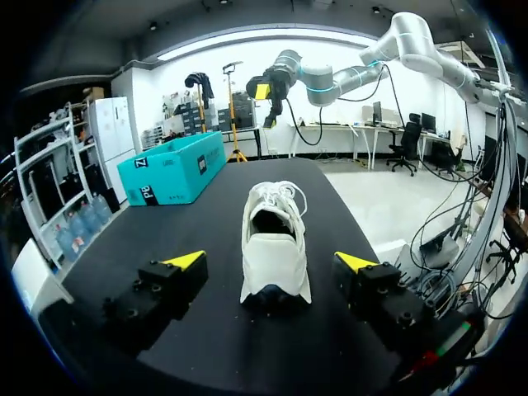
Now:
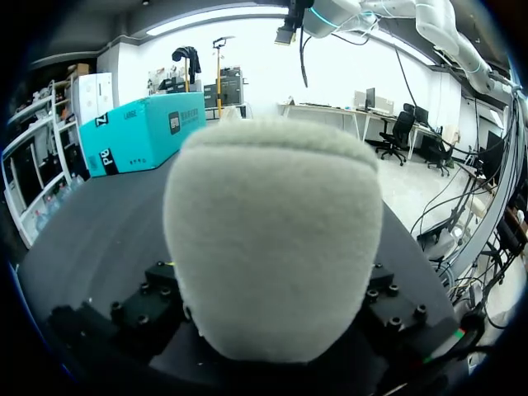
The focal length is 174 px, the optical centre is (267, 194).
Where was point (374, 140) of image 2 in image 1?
[385, 153]
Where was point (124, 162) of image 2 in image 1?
[164, 197]
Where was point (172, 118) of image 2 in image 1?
[200, 161]
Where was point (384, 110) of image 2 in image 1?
[392, 122]
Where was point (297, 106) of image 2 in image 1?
[307, 127]
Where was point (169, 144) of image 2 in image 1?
[200, 183]
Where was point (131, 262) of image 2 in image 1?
hidden
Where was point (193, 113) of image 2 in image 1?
[215, 152]
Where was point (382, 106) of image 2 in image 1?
[389, 118]
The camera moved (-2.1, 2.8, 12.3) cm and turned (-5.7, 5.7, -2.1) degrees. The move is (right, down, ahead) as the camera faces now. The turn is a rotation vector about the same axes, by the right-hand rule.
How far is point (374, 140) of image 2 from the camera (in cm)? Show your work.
Same point in image 1: (385, 153)
Lens distortion: too large to triangulate
Depth ≈ 293.7 cm
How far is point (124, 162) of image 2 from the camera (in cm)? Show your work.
Same point in image 1: (164, 197)
Lens distortion: too large to triangulate
Depth ≈ 29.8 cm
